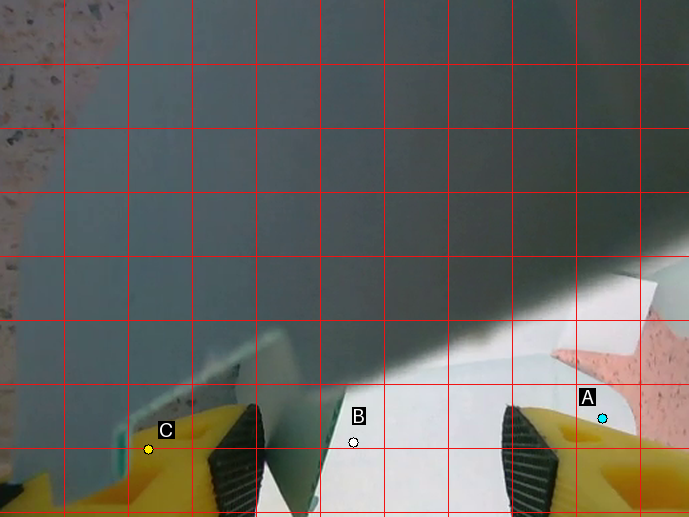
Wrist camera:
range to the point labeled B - 0.164 m
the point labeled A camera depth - 0.224 m
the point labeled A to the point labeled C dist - 0.211 m
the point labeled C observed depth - 0.074 m
